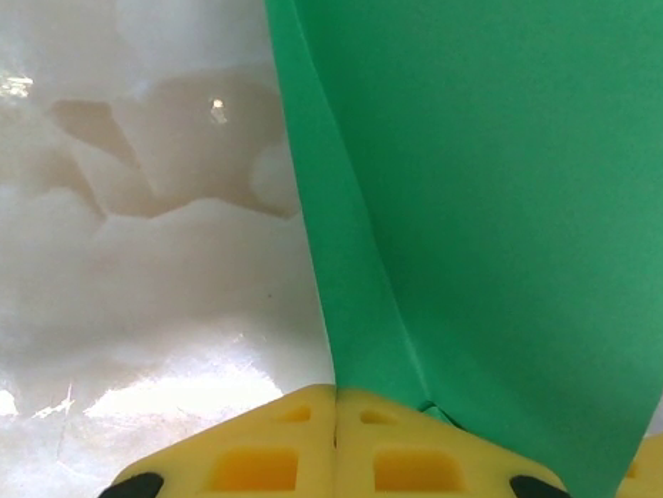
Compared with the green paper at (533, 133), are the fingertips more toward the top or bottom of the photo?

The fingertips are nearer the bottom of the photo than the green paper at (533, 133).

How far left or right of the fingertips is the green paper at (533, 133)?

With respect to the gripper tips, the lateral displacement of the green paper at (533, 133) is 0.025 m to the right.

